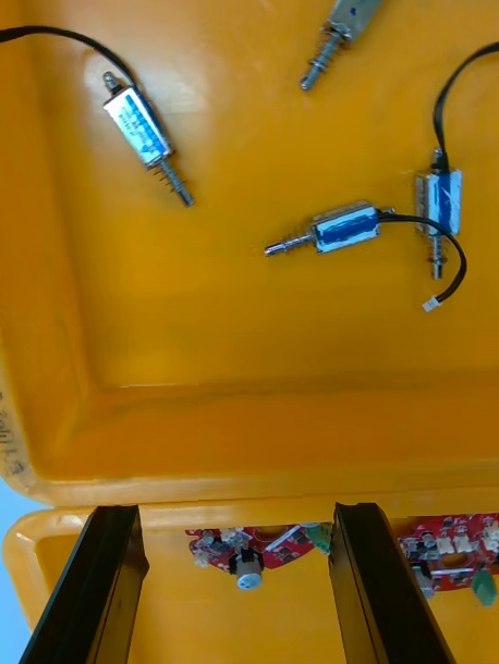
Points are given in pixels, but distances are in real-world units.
Measure the point at (32, 476) to the point at (278, 538), straight line. Roughly is fine.

Roughly 16 centimeters.

the point at (423, 139) further than 9 centimeters from cam

Yes.

How far is the point at (151, 660) from me, looking through this camera? Roughly is fine.

Roughly 33 centimeters.

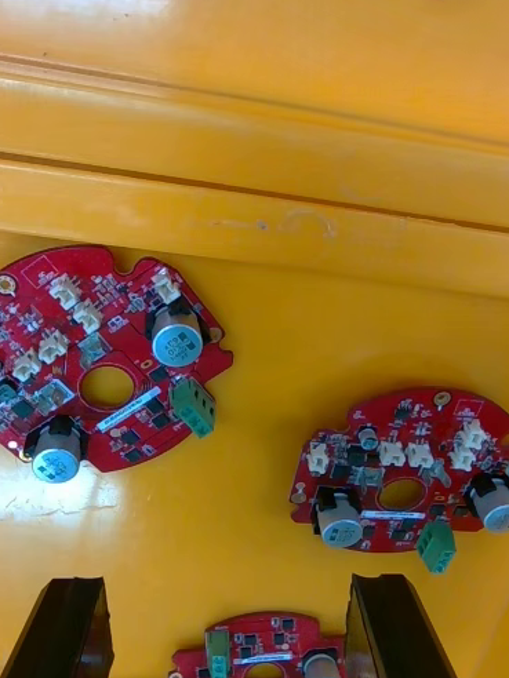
Measure the point at (221, 320) to the point at (127, 229), straight line. Roughly is fine.

Roughly 8 centimeters.

the point at (260, 364) further than 43 centimeters from cam

No.

How far is the point at (127, 229) from me, looking through this camera? Roughly is fine.

Roughly 12 centimeters.

